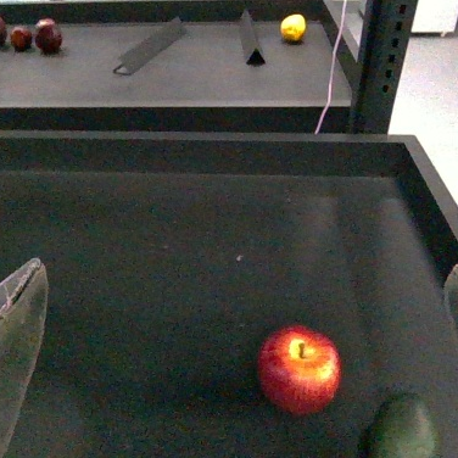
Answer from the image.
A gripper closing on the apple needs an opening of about 0.080 m.
